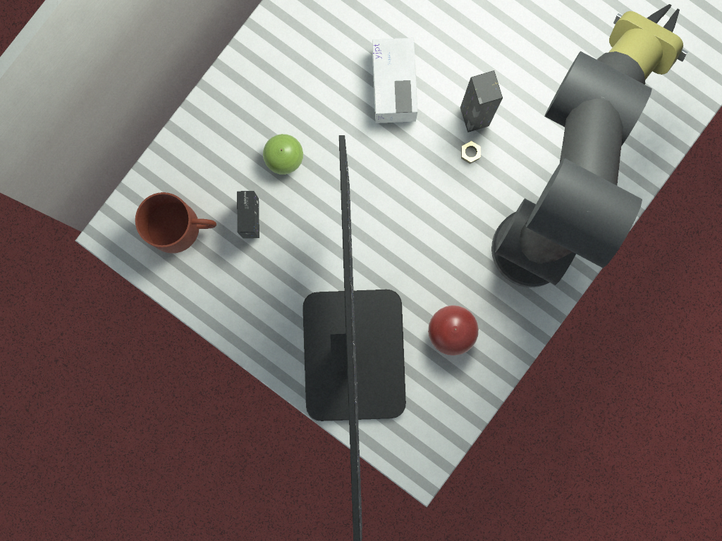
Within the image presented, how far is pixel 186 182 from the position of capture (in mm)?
1913

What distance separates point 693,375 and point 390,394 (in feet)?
3.913

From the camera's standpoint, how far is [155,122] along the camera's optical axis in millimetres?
2380

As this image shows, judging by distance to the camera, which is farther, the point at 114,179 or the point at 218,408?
the point at 218,408

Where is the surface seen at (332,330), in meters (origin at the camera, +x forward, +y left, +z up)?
(1.878, 0.049, -0.103)

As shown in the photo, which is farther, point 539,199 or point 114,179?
point 114,179

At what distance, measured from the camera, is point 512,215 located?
186.9 cm

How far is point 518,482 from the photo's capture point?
9.001 ft

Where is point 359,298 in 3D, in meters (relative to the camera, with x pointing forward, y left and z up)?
(1.883, 0.003, -0.048)

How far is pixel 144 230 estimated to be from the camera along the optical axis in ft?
6.128

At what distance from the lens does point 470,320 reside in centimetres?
182.1

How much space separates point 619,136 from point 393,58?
521 millimetres

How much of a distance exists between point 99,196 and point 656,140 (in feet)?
3.843

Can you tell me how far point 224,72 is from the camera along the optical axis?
6.331 feet

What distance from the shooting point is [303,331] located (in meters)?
1.880

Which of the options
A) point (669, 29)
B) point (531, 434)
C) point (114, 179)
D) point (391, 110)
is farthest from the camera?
point (531, 434)

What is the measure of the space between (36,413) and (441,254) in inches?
52.98
